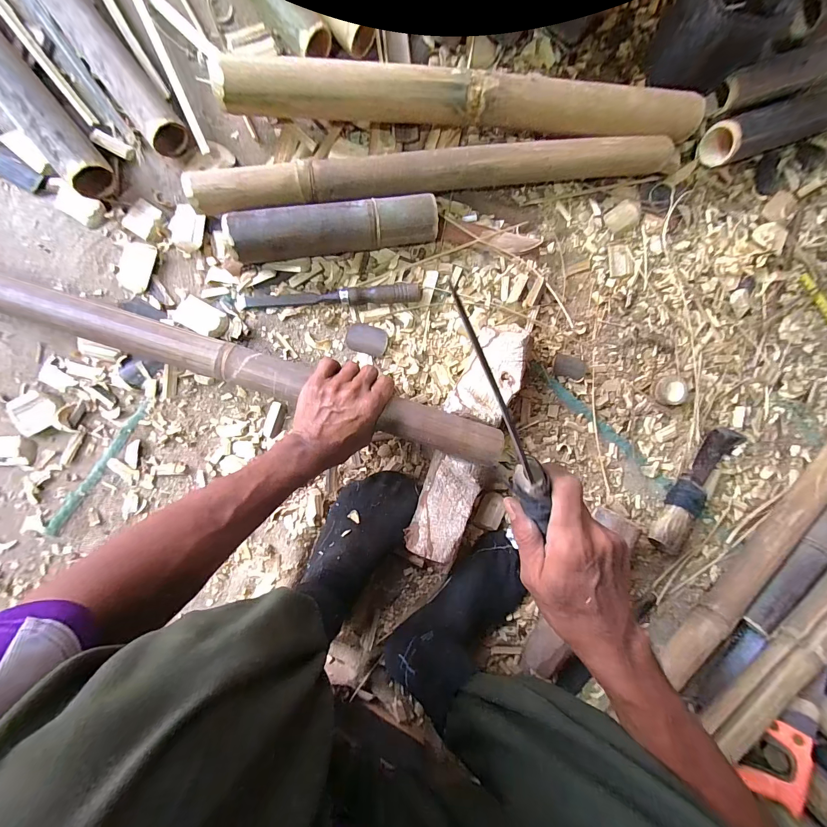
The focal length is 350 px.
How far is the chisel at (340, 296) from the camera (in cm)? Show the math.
Edge pixels: (235, 305), (421, 291)
True size parallel to the image plane ~ 25.6 cm
Size in pixels = sqrt((421 - 235)**2 + (305 - 291)**2) = 187 px
Distance from the camera = focal length * true size / size in pixels = 350 * 25.6 / 187 = 47.9 cm
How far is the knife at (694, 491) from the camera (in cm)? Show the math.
Edge pixels: (728, 428), (657, 548)
True size parallel to the image plane ~ 22.2 cm
Size in pixels = sqrt((728 - 657)**2 + (548 - 428)**2) = 139 px
Distance from the camera = focal length * true size / size in pixels = 350 * 22.2 / 139 = 55.9 cm
